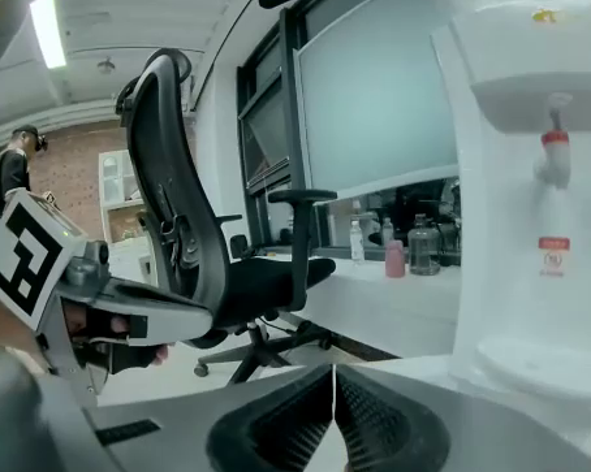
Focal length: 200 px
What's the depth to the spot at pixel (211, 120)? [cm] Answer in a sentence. The spot at pixel (211, 120) lies at roughly 200.1cm from the camera.
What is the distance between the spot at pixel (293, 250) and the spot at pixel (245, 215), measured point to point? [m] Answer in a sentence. distance from the spot at pixel (293, 250) to the spot at pixel (245, 215) is roughly 1.653m
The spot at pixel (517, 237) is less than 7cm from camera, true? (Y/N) N.
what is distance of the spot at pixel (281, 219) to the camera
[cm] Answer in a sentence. The spot at pixel (281, 219) appears at a camera distance of 193.9cm.
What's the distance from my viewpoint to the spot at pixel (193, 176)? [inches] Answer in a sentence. The camera sees the spot at pixel (193, 176) at a depth of 15.7in.
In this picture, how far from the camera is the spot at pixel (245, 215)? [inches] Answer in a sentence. The spot at pixel (245, 215) sits 81.8in from the camera.
